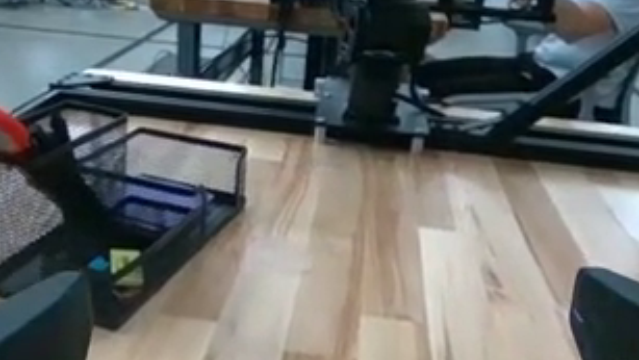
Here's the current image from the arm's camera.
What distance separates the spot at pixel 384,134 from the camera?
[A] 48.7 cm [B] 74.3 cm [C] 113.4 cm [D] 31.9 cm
B
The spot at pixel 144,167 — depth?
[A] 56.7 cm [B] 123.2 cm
A
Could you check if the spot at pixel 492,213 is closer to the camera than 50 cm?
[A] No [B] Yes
A
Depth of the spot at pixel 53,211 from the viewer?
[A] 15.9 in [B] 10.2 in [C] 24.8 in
A
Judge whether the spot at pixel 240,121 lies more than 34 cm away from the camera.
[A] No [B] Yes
B
